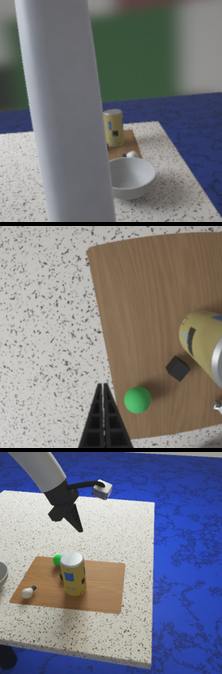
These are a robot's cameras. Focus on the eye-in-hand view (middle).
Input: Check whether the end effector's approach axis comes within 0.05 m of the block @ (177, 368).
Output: no
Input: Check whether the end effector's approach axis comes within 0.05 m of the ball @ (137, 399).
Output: no
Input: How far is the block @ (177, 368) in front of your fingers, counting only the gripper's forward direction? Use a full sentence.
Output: The axial distance from the jaws to the block @ (177, 368) is 7.4 cm.
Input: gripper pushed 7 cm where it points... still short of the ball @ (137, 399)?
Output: no
